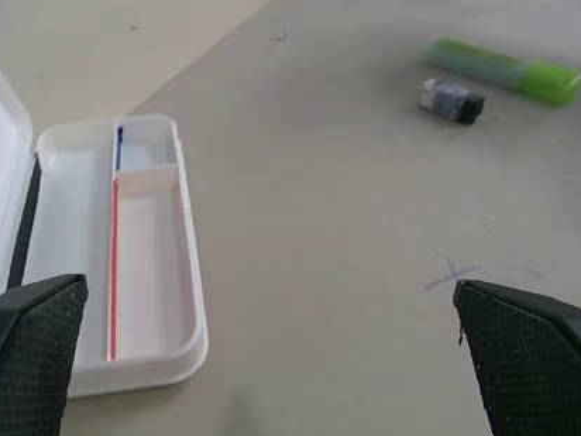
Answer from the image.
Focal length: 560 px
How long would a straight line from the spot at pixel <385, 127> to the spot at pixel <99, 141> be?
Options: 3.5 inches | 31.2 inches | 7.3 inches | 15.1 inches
7.3 inches

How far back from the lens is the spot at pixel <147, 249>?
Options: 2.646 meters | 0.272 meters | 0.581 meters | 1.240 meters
0.272 meters

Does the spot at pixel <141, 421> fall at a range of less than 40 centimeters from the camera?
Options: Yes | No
Yes

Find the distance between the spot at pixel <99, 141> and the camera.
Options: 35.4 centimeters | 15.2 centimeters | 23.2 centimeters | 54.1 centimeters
35.4 centimeters

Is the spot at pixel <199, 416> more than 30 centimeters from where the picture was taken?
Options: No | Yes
No

